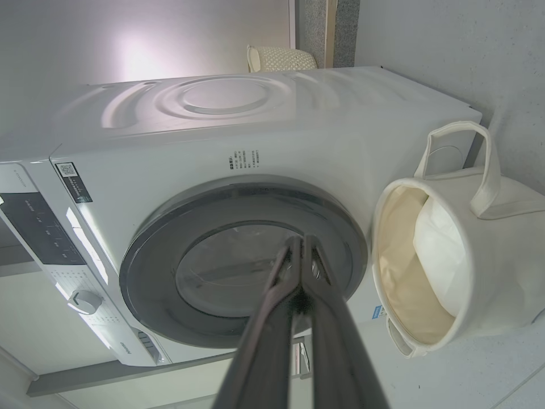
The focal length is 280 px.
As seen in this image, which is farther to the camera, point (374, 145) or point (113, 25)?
point (113, 25)

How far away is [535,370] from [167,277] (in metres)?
0.684

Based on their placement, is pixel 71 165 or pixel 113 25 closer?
pixel 71 165

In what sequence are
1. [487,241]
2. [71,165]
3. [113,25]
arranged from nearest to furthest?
[487,241], [71,165], [113,25]

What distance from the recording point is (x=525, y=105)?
387 millimetres

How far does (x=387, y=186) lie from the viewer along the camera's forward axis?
478mm

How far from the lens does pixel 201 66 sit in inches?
46.68

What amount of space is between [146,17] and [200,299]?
1.051 m

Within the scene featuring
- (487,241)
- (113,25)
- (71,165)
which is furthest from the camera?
(113,25)

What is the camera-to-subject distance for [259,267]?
0.599m

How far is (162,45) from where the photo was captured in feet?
3.694

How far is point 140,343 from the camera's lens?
2.205 feet

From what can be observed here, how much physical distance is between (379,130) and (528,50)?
247 millimetres

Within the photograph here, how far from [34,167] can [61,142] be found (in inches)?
2.12

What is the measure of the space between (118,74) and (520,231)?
1368 mm

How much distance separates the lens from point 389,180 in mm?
490

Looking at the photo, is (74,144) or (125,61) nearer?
(74,144)

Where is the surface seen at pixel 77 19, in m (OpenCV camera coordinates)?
(-0.701, -0.667, 1.041)

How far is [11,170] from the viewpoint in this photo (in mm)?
401

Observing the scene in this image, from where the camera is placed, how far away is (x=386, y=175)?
1.587 ft

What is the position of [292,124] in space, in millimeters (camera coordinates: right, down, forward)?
(32, -130, 452)

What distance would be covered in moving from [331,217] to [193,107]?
344 millimetres

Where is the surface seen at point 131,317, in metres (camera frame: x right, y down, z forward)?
(-0.293, 0.235, 0.611)
